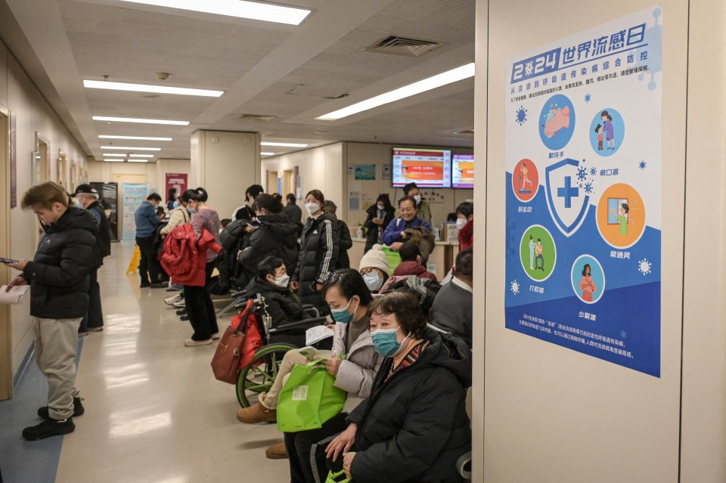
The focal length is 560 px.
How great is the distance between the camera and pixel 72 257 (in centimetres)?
334

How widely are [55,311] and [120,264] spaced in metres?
9.54

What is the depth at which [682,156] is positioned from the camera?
1336 mm

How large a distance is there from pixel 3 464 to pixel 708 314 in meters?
3.48

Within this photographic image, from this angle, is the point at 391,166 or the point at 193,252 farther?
the point at 391,166

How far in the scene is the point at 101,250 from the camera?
5.41 meters

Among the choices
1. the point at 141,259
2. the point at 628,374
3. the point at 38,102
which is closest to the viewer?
the point at 628,374

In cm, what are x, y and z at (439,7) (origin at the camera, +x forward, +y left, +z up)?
(339, -46, 141)

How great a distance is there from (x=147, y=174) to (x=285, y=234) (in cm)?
1682

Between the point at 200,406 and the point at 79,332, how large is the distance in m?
2.65

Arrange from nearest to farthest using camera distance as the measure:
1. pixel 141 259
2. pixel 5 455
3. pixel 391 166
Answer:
pixel 5 455 → pixel 141 259 → pixel 391 166

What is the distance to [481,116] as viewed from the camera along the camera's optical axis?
77.4 inches

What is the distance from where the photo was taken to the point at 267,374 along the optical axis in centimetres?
384

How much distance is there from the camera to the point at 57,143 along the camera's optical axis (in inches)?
339

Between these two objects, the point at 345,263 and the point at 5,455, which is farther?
the point at 345,263

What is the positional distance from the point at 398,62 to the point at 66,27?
2518mm

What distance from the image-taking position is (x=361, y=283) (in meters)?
2.89

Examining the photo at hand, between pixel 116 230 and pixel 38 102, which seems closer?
pixel 38 102

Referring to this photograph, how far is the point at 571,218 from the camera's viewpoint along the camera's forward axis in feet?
5.32

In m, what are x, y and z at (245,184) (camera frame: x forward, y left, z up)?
(10.12, 2.11, 1.03)

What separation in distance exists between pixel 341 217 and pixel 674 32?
415 inches

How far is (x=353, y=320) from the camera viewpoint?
2.91 metres

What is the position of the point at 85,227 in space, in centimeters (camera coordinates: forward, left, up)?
(345, 170, 8)
